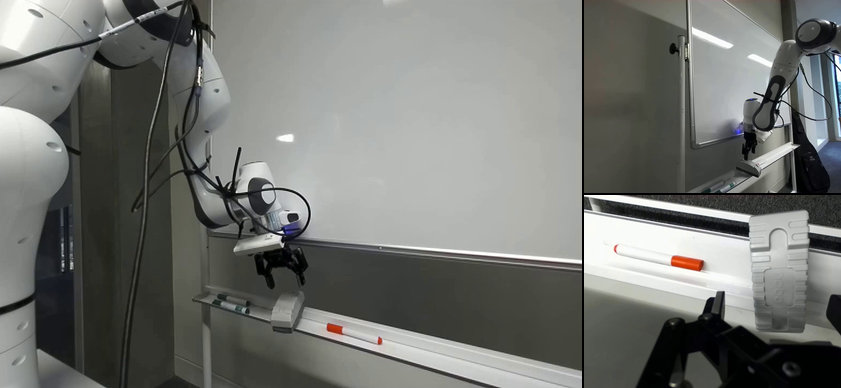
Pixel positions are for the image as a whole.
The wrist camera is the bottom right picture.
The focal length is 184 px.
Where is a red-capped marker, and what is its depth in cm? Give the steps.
Pixel: (658, 257)
Endpoints: (613, 249), (703, 266)
Apparent span = √((703 − 613)² + (266 − 249)²) = 92 px
Physical span ≈ 13.8 cm
Distance = focal length × physical span ÷ apparent span = 184 × 13.8 ÷ 92 = 27.6 cm
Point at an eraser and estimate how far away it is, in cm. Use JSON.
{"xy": [779, 275], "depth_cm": 17.7}
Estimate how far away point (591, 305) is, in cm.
63.3
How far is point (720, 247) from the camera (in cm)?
25.1
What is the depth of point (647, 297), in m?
0.68
